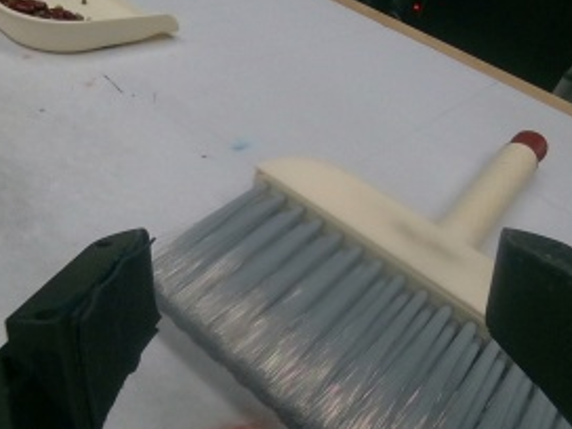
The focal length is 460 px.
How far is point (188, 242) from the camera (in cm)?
16.7
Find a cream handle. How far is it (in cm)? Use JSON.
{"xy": [482, 205], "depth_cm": 21.4}
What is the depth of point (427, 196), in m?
0.244
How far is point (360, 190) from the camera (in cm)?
19.3
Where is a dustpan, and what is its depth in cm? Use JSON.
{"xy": [116, 24], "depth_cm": 28.1}
